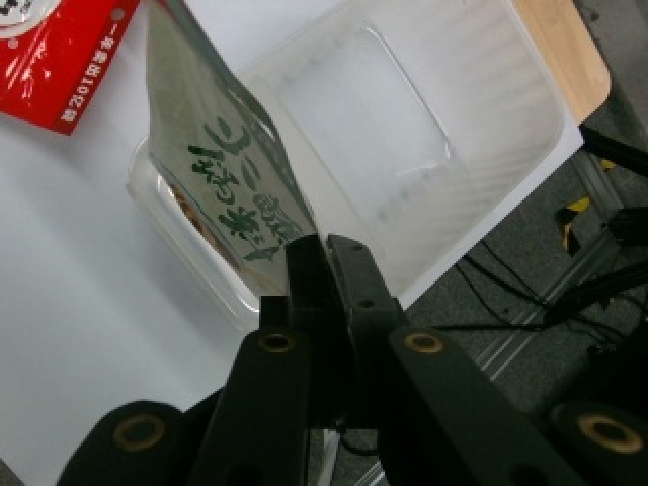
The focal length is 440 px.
[request] Distance of point (61, 142) from the lens in centimetres? Don't use digits.
[reply] Twenty-five centimetres
[request] Please report the distance between the lens and point (112, 304). In centimetres, please. Don't use digits.
[reply] Twenty-six centimetres
[request] depth of point (559, 43)
In centimetres, please. Don't use digits.
[reply] Forty-three centimetres
[request] Tell me the distance from the viewpoint to point (136, 383). In centimetres, please. Don't use digits.
[reply] Twenty-six centimetres
[request] Estimate the camera's range to point (511, 229). In centimetres, please. Don't use digits.
[reply] One hundred twenty centimetres
